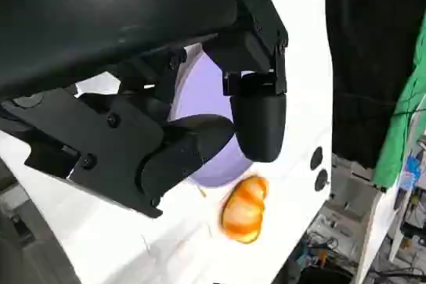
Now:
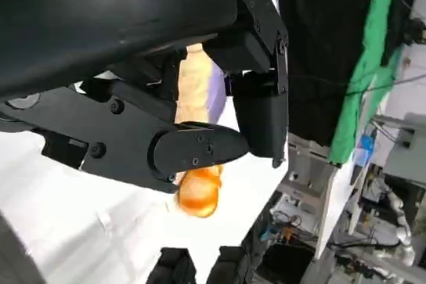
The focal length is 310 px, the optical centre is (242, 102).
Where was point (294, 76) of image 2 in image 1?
[337, 94]
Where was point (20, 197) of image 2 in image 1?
[73, 221]
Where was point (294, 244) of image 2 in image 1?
[329, 268]
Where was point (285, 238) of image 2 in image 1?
[320, 260]
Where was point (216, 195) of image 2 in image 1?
[260, 220]
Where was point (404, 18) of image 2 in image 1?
out of view
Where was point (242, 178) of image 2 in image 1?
[284, 202]
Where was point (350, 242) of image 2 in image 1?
[392, 270]
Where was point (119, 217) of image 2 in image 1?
[162, 242]
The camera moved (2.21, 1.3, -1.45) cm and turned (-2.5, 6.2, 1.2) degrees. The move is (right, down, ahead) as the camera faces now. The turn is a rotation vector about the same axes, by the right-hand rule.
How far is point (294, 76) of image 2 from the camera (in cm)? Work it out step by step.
Same point in image 1: (337, 94)
Lens distortion: small
With the camera's turn undone = (337, 94) rotated by (2.5, -6.2, -1.2) degrees = (301, 79)
Disparity in x = 301 - 294 = 7 px, too small to triangulate
Estimated depth ≈ 104.6 cm
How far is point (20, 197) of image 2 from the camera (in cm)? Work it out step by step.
Same point in image 1: (73, 221)
Lens distortion: small
With the camera's turn undone = (73, 221) rotated by (2.5, -6.2, -1.2) degrees = (33, 217)
Disparity in y = 217 - 197 = 20 px
Pixels from centre = 217 - 102 = 115 px
Depth = (focal length * move down - pixels from centre * move ahead) / disparity = (310 * 1.3 - 115 * (-1.45)) / 20 = (403 - (-166.75)) / 20 = 569.75 / 20 = 28.5 cm
